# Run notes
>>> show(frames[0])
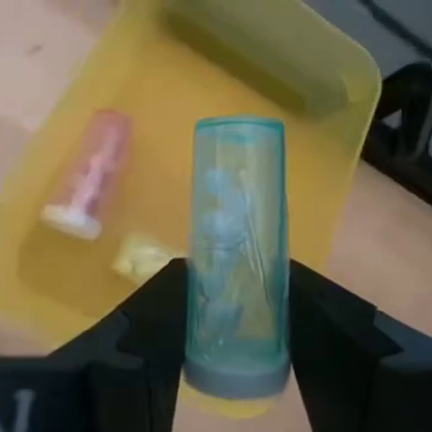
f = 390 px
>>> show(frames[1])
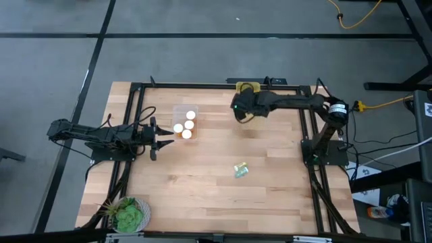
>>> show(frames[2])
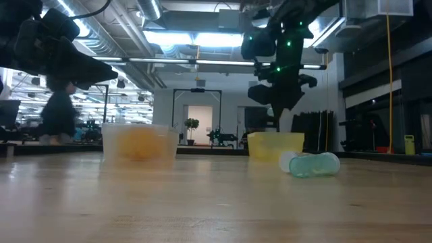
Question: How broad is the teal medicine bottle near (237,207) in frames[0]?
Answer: About 2 cm, judging by the image.

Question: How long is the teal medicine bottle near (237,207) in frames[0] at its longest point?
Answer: That's around 6 cm.

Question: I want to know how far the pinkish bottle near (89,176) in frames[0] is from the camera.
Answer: Depth: 19 cm.

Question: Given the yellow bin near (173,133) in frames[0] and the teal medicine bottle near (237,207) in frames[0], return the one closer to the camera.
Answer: The nearer one is the teal medicine bottle.

